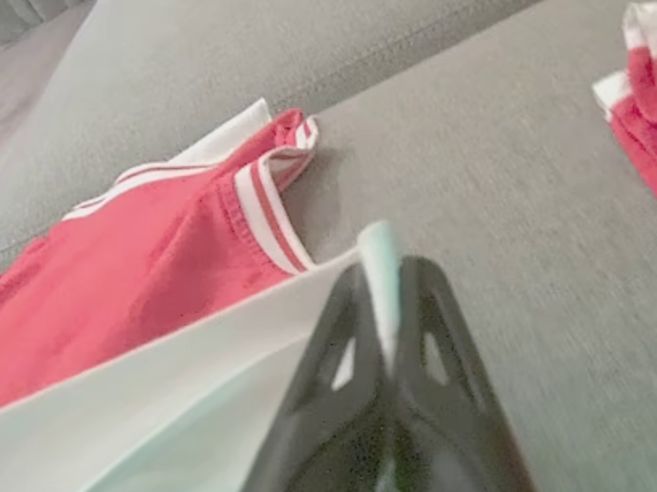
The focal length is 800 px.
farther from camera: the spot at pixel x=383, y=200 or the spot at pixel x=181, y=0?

The spot at pixel x=181, y=0.

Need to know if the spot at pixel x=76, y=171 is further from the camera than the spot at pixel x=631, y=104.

Yep.

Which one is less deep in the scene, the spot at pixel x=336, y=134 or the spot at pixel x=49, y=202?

The spot at pixel x=336, y=134.

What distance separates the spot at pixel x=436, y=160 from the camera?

Approximately 31.2 cm.

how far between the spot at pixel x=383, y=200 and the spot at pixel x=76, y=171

Approximately 39.6 cm.

